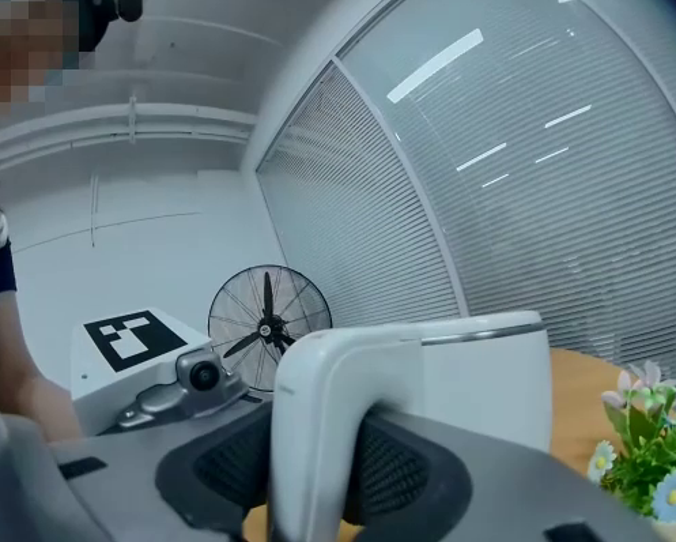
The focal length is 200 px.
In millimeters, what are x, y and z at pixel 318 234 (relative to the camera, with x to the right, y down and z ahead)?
(-115, -222, 1251)

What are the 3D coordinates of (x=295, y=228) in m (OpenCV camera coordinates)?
(-0.284, -0.296, 1.378)

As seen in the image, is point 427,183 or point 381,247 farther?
point 381,247

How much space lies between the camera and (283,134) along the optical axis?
4.260 feet

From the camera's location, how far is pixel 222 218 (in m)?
1.496

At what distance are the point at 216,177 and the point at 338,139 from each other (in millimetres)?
1205

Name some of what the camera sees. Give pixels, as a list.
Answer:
- white plastic kettle (482, 396)

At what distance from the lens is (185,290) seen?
45.49 inches

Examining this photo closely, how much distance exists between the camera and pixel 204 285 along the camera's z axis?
1246 mm

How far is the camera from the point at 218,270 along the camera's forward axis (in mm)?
1339

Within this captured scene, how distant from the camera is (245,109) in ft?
4.977

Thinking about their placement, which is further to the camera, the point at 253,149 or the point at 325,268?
the point at 253,149

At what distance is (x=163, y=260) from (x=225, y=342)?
73.1 centimetres

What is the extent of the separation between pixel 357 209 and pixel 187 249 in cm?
119.0

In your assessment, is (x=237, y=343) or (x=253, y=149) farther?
(x=253, y=149)

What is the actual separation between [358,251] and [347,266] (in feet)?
0.370

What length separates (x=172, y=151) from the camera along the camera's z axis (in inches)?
55.13

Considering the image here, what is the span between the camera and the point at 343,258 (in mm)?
1161
